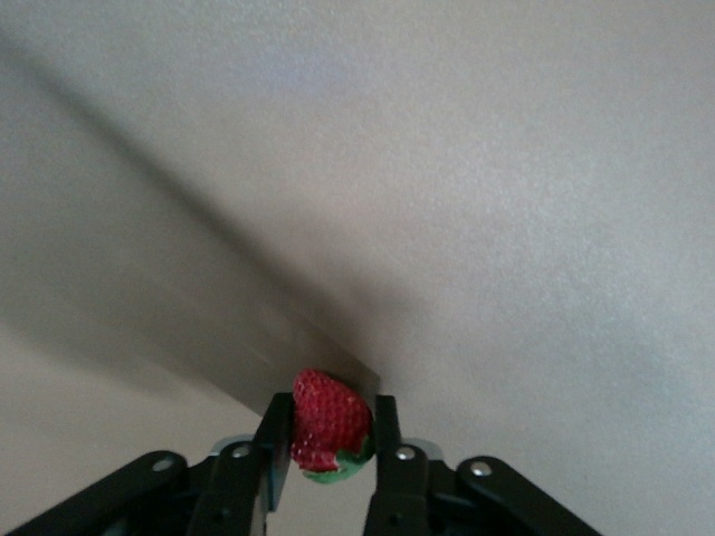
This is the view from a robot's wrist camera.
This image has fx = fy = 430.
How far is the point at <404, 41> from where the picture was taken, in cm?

roughly 12.0cm

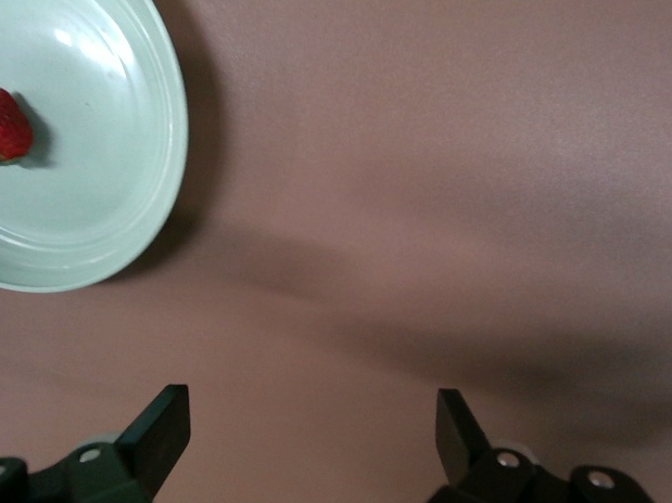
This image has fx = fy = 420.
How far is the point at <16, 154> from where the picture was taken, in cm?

roughly 22.2cm

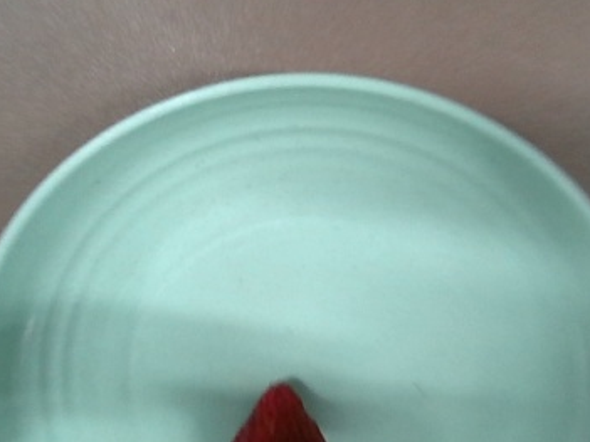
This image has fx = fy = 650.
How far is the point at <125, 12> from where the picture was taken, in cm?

roughly 18.9cm

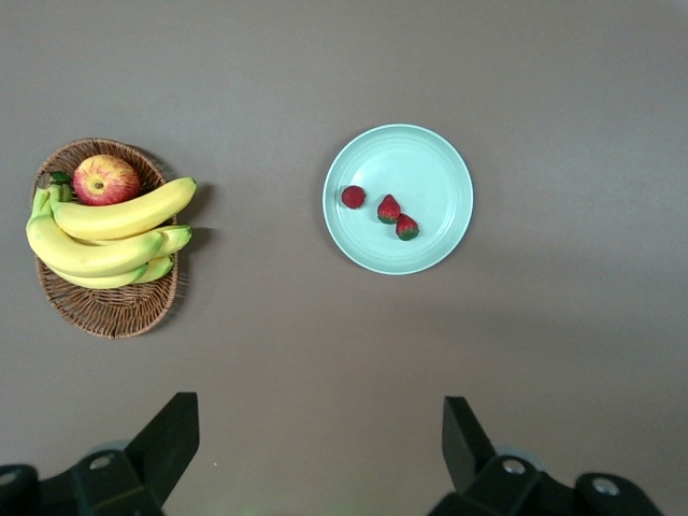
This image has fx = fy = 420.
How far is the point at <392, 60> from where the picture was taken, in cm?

roughly 54.6cm

